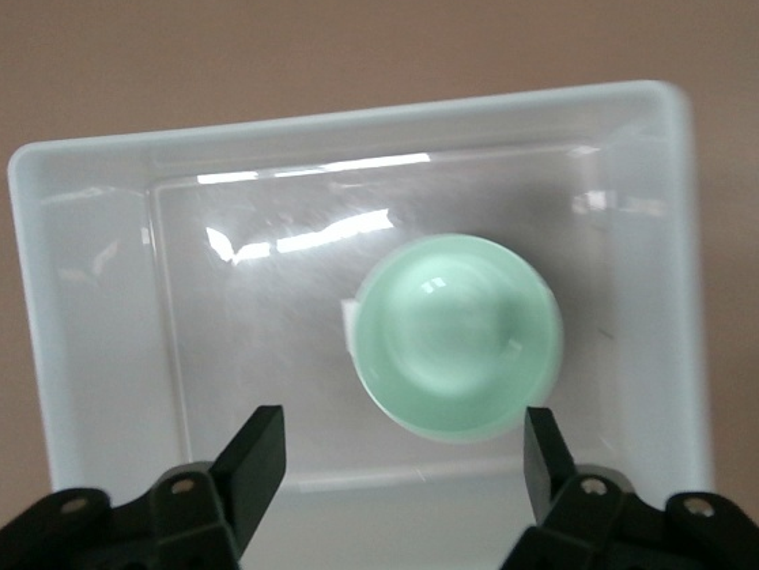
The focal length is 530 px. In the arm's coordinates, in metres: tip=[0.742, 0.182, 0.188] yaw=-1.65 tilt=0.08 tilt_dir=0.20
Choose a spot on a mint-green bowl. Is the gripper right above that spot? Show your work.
Mint-green bowl: pixel (457, 325)
Where the gripper would land: (428, 337)
Error right in the picture ≈ 0.020 m
Error up in the picture ≈ 0.009 m
Picture right, in the arm's axes = (cos(yaw), sin(yaw)) = (cos(-1.65), sin(-1.65)) = (-0.079, -0.997)
Picture up, in the arm's axes = (-sin(yaw), cos(yaw)) = (0.997, -0.079)
Move = error right × picture right + error up × picture up = 0.020 × (-0.079, -0.997) + 0.009 × (0.997, -0.079) = (0.007, -0.021) m
Goal = tip + move = (0.742, 0.182) + (0.007, -0.021) = (0.749, 0.161) m
Length of the move = √(0.007² + (-0.021)²) = 0.022 m
Lined up (within 0.02 m)? 0.022 ≥ 0.02, so no
